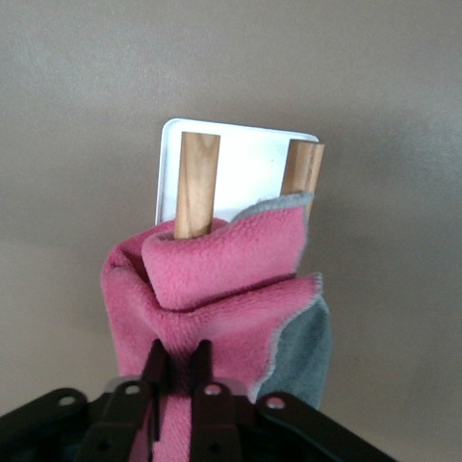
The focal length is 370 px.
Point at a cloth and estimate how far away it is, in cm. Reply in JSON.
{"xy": [226, 288], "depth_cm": 14.7}
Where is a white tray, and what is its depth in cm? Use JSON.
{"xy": [252, 153], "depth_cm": 25.5}
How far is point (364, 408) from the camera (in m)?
0.32
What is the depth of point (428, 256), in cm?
27.4
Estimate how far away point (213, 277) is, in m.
0.14
